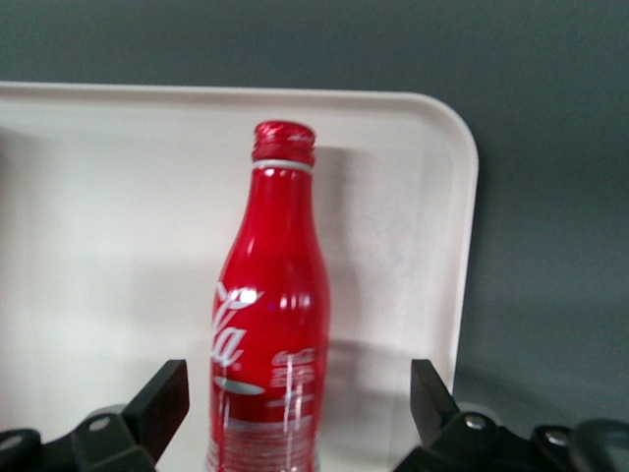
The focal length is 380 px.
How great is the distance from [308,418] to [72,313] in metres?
0.162

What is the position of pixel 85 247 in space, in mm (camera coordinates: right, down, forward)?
(-140, 7, 226)

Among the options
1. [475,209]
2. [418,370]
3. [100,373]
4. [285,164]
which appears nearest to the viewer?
[418,370]

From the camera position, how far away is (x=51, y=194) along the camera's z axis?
232 mm

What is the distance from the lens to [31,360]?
9.08 inches

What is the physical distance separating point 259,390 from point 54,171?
0.192 meters

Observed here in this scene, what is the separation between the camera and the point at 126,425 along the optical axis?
103mm

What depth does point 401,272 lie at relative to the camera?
0.190 meters

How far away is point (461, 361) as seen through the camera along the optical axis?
185 millimetres

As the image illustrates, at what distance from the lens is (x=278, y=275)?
153 millimetres

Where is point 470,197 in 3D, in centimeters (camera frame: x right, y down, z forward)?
(7.2, -1.9, 18.1)

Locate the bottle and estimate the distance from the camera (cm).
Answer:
[270,324], 14.8 cm

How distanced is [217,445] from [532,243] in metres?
0.167

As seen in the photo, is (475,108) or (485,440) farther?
(475,108)

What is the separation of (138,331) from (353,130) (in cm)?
16.5

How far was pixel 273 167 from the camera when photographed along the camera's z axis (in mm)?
164

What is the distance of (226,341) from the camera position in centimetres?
15.1
